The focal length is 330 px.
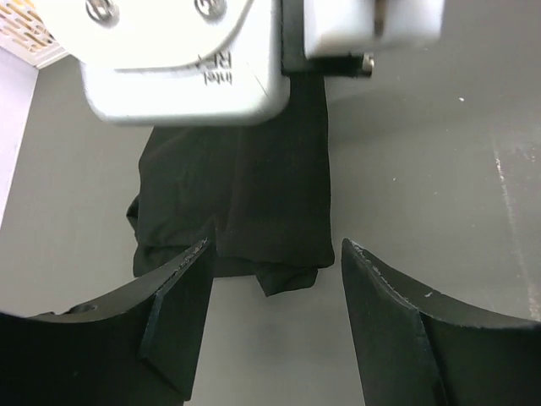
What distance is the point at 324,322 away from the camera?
8.24 inches

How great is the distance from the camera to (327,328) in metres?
0.21

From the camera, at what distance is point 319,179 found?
220 millimetres

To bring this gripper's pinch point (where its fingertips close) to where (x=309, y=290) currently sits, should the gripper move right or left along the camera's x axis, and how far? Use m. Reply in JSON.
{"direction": "right", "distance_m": 0.022}

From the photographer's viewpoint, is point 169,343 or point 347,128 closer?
point 169,343

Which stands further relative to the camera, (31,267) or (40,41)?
(40,41)

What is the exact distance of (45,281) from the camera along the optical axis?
33.6cm

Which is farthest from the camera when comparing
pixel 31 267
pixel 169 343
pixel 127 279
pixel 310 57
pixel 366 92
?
pixel 31 267

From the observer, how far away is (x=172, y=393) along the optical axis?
94 mm

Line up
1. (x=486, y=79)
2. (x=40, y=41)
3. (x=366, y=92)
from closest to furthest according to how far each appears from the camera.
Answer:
(x=486, y=79) → (x=366, y=92) → (x=40, y=41)

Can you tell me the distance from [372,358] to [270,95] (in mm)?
84

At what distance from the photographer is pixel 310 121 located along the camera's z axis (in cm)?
22.8

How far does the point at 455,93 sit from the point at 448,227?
9.0 centimetres

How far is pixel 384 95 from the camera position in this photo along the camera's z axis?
0.23 m

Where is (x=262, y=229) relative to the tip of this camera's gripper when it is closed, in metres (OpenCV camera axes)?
(-0.009, -0.003, 0.061)

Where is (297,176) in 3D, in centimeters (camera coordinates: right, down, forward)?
(1.5, -1.8, 21.8)

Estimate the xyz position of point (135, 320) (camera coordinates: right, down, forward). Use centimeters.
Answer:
(-3.0, 2.5, 7.0)

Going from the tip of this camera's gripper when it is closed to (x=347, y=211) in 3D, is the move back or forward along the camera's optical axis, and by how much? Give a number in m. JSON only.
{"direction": "forward", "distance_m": 0.074}

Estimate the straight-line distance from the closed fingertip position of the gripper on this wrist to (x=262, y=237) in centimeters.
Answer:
6.0

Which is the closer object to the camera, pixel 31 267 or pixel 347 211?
pixel 347 211

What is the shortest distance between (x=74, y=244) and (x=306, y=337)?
259mm

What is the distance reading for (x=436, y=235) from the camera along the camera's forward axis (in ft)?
0.64

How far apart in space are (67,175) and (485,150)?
15.89 inches

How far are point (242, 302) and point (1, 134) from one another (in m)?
0.41

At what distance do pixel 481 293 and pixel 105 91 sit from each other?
198mm

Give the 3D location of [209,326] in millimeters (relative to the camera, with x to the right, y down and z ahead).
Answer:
(-48, 91, 243)

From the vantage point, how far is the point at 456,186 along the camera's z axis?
0.650 ft
